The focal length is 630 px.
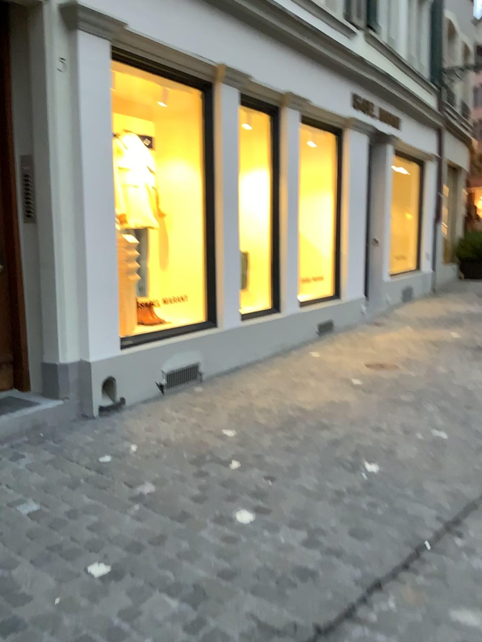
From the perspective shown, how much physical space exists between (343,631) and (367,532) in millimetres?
714

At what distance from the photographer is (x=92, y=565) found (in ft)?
8.35

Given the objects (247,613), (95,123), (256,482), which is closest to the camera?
(247,613)

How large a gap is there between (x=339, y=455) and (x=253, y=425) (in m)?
0.73

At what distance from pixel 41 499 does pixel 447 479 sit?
2.13 meters

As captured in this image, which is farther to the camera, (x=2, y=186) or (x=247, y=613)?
(x=2, y=186)

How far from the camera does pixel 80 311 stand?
4412 mm

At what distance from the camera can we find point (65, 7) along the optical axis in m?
4.13

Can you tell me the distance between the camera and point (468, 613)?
221 centimetres

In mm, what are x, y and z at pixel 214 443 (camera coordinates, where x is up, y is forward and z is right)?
(-762, 3939, -164)

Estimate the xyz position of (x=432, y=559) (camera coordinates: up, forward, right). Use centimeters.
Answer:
(-98, 260, 79)

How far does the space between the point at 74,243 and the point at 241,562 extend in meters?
2.60

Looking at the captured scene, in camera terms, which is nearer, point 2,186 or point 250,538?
point 250,538

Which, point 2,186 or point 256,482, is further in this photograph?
point 2,186

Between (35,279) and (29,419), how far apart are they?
101 centimetres

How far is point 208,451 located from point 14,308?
185 centimetres

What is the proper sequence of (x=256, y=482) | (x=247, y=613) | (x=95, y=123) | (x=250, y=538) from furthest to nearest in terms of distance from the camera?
1. (x=95, y=123)
2. (x=256, y=482)
3. (x=250, y=538)
4. (x=247, y=613)

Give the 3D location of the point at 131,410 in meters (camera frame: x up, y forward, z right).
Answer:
(-0.65, 4.62, -0.80)

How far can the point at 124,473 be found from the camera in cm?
347

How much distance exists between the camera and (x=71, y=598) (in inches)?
91.5

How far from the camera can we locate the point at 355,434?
13.5 ft

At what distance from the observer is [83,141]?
4.27 m

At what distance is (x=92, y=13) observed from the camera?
423 cm
